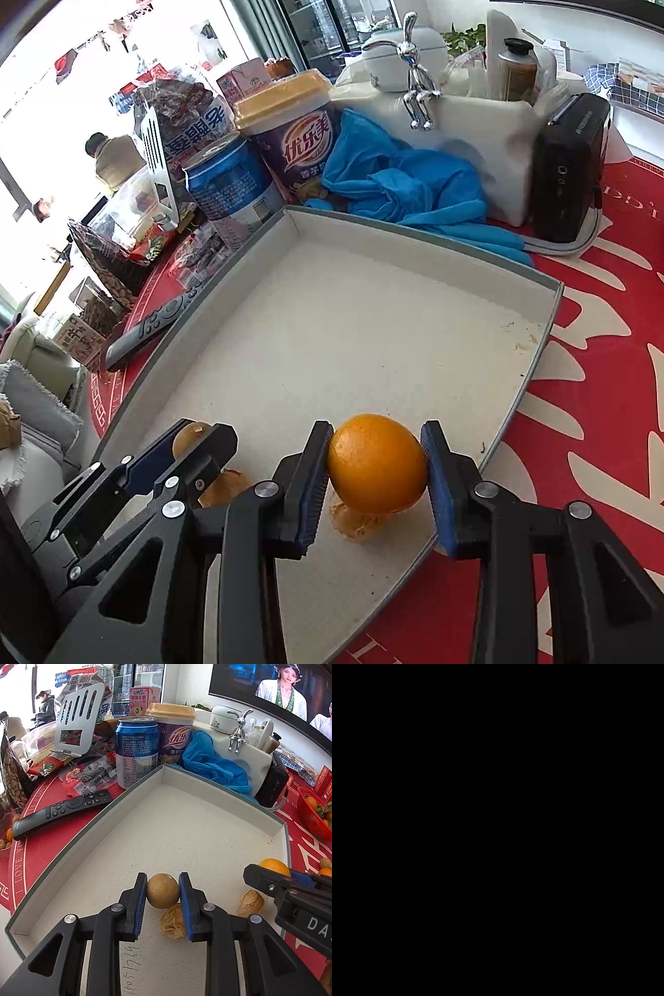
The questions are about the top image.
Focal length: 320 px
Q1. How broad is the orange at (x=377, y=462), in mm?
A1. ~32 mm.

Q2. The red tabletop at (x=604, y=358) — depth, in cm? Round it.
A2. ~14 cm.

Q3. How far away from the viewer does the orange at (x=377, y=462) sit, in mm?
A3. ~93 mm.

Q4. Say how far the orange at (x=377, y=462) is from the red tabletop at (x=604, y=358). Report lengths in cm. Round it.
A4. ~14 cm.

